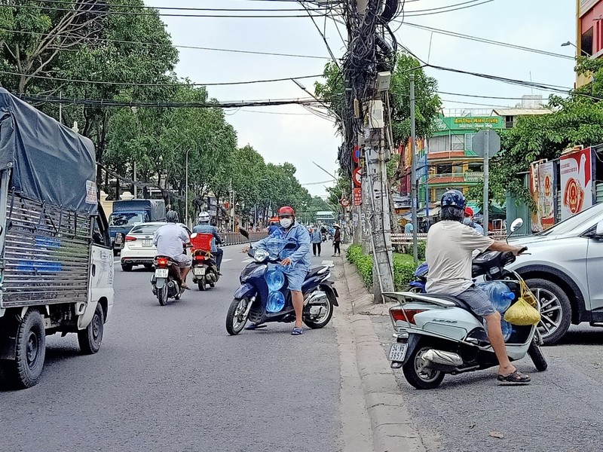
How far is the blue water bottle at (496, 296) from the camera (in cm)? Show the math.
Opposite edges: (481, 282), (503, 313)
Actual size ≈ 33.4 cm
Size in pixels = √((503 - 481)² + (313 - 282)²) = 38 px
Focal length ≈ 780 px
Depth = focal length · actual size / size in pixels = 780 · 33.4 / 38 = 685.6 cm
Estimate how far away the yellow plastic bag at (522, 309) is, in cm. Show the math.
Opposite edges: (512, 304), (536, 324)
Actual size ≈ 26.8 cm
Size in pixels = √((536 - 512)² + (324 - 304)²) = 31 px
Depth = focal length · actual size / size in pixels = 780 · 26.8 / 31 = 674.3 cm
